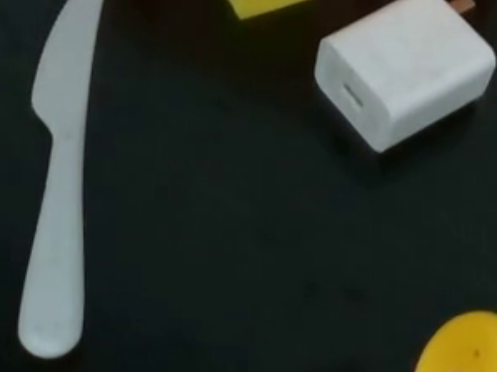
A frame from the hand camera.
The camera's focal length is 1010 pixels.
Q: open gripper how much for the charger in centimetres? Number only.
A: 6
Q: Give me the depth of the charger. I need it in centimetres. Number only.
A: 40
